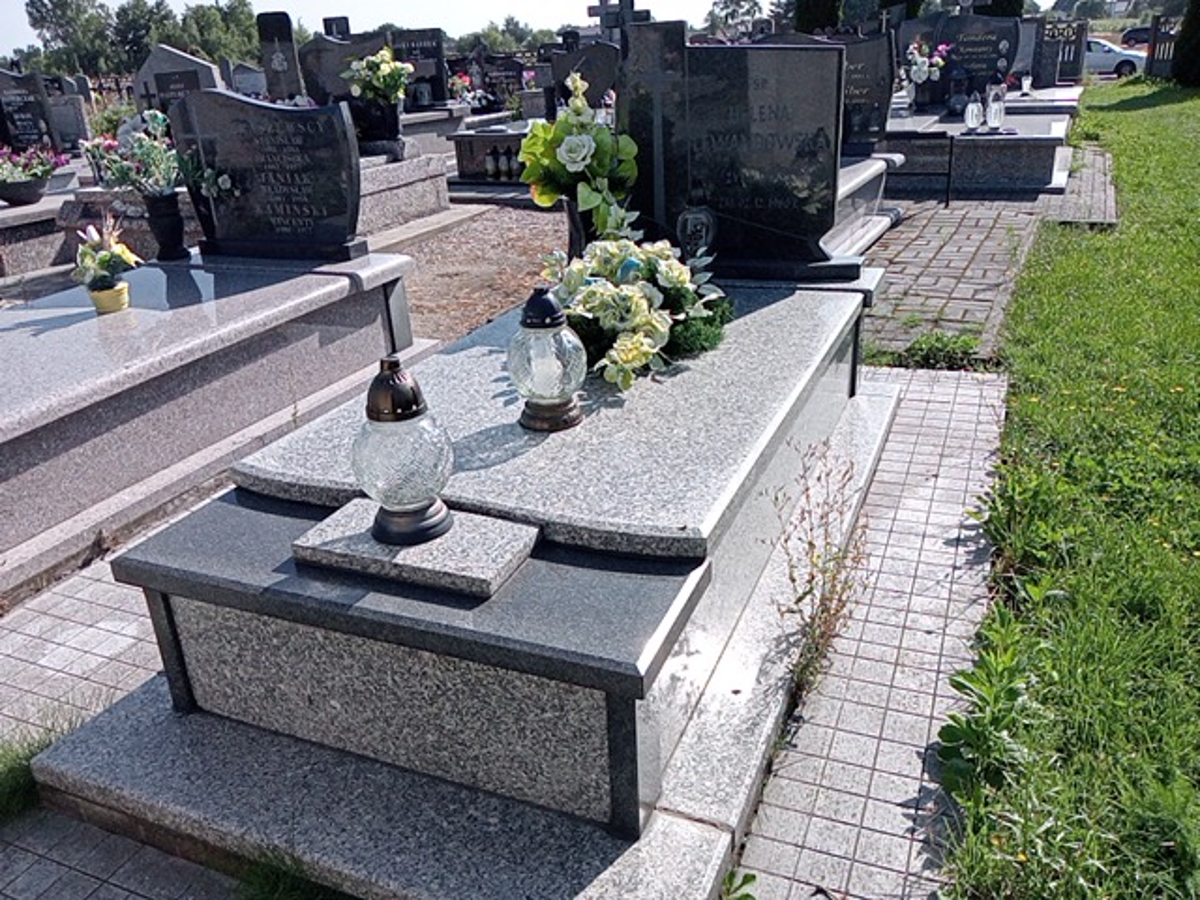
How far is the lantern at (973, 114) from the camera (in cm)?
713.8
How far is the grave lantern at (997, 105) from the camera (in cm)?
706.8
